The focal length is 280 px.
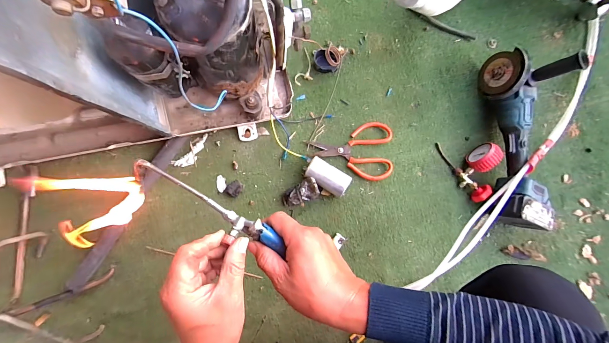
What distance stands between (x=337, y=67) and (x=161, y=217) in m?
0.509

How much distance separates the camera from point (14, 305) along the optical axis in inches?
22.18

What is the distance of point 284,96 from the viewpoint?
0.629 metres

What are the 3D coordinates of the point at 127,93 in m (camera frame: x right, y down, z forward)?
(-0.292, -0.130, 0.462)

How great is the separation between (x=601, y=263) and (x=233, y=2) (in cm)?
95.5

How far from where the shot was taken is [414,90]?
649 mm

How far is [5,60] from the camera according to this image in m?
0.239

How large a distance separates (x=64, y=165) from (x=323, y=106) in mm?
580

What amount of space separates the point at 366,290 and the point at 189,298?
0.182 meters

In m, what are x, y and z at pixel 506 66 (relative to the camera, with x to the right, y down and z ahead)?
(0.427, -0.223, 0.592)

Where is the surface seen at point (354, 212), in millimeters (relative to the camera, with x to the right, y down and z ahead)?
(110, 90, 614)

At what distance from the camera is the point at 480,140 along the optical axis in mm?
659

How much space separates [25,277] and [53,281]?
5.1 cm

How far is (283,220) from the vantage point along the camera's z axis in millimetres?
335

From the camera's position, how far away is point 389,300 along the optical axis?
0.927ft

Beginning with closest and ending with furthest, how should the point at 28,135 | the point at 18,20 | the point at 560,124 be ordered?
the point at 18,20 < the point at 28,135 < the point at 560,124

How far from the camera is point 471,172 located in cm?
63.3

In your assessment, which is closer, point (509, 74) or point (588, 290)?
point (509, 74)

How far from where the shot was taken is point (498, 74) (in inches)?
23.84

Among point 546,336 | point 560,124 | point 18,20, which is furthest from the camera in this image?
point 560,124

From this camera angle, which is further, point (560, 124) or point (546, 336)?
point (560, 124)

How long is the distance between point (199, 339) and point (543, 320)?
326 mm

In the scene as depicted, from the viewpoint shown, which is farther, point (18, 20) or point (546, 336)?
point (18, 20)
